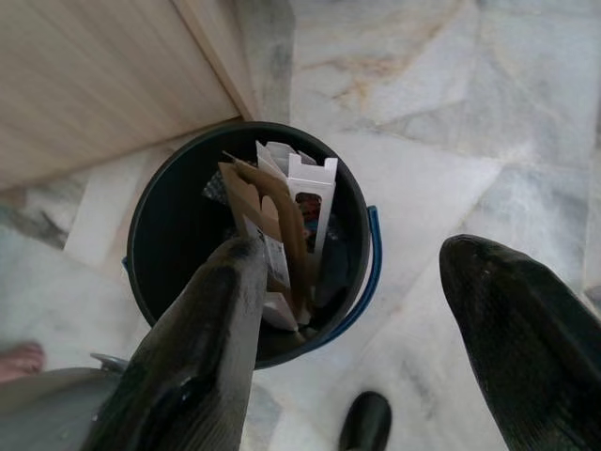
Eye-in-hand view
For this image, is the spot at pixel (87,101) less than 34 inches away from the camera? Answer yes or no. Yes
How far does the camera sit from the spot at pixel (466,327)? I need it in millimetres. It's about 86 millimetres away.
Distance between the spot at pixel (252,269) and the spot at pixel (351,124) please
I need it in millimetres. Estimated: 715 millimetres.
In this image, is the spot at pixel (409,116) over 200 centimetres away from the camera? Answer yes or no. No
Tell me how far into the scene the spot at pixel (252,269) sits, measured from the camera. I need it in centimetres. Roughly 8.3 centimetres.
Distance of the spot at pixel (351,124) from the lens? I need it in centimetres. The depth is 75.9 centimetres.
